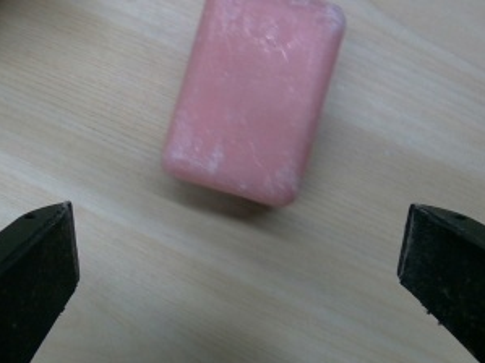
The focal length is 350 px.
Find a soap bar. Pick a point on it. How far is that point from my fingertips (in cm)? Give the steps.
Where the fingertips would meet: at (234, 214), depth ≈ 11.2 cm
Soap bar: at (268, 41), depth ≈ 12.5 cm
Ahead = object depth - fingertip depth = 12.5 - 11.2 = 1.3 cm
Right of the fingertips ≈ 1.3 cm
Down from the fingertips ≈ -6.1 cm
Straight-line distance = √(ahead² + right² + down²) = √(1.3² + 1.3² + (-6.1)²) = 6.4 cm
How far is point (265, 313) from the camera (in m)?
0.16
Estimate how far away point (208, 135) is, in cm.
12.6
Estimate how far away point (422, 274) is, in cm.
8.7
